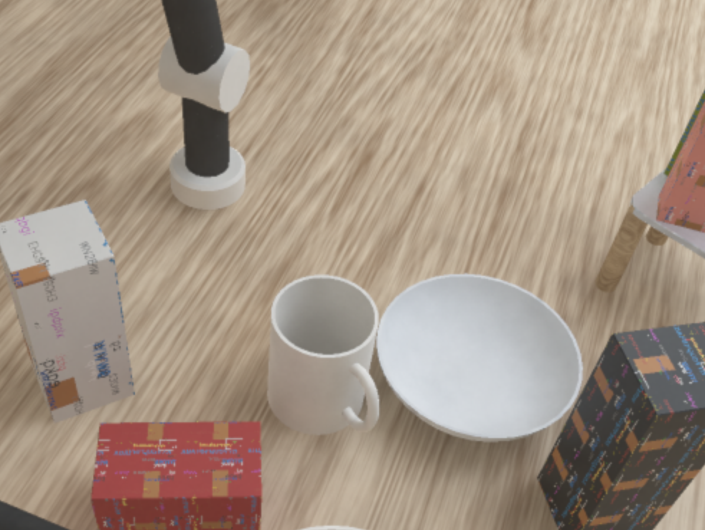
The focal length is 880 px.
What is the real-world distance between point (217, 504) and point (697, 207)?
50.9 centimetres

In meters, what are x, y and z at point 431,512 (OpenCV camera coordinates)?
(0.067, 0.209, 0.738)

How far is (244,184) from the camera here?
98.1 centimetres

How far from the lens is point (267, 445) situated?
0.765 metres

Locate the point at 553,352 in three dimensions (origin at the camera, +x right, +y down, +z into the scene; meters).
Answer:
(0.191, 0.084, 0.840)

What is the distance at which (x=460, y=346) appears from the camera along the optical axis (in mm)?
860

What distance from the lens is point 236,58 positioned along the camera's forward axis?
854mm

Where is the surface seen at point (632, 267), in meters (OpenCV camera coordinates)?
(0.303, 0.004, 0.966)

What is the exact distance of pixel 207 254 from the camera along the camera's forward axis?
0.916 meters

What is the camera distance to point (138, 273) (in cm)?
88.8

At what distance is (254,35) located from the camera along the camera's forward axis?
120.3 centimetres

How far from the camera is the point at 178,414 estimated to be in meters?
0.778

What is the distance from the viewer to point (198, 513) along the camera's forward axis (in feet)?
2.161
